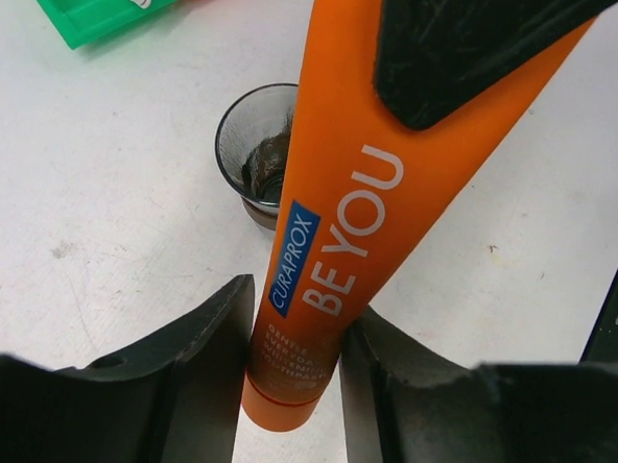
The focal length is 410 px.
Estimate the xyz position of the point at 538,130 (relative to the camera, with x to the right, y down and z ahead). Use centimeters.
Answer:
(22.5, -9.9, 40.3)

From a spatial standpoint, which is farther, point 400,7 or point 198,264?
point 198,264

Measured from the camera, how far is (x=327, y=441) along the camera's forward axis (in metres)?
0.328

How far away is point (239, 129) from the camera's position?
0.263 meters

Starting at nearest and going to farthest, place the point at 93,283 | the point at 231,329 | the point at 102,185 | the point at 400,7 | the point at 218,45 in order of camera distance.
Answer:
the point at 400,7
the point at 231,329
the point at 93,283
the point at 102,185
the point at 218,45

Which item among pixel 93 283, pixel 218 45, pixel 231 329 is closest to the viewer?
pixel 231 329

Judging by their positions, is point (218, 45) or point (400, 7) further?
point (218, 45)

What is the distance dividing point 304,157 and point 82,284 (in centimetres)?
34.3

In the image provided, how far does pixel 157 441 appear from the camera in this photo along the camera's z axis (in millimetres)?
60

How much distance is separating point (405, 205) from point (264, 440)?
30.6 centimetres

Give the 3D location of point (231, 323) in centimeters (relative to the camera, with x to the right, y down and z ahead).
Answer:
(-2.1, 2.4, 10.8)

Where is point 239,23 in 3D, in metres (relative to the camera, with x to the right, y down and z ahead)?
(-0.073, -0.217, 0.430)

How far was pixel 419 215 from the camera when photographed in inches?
3.30

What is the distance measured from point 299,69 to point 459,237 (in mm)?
228

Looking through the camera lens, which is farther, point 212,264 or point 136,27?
point 136,27

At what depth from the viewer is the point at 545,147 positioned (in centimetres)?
39.8

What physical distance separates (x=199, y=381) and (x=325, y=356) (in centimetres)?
4.8

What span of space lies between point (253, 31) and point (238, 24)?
18 mm

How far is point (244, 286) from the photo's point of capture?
133 millimetres

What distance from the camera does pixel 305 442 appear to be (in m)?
0.327

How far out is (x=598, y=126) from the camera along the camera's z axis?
1.327 feet

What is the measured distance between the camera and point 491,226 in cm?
37.7

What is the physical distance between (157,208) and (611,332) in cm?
41.9
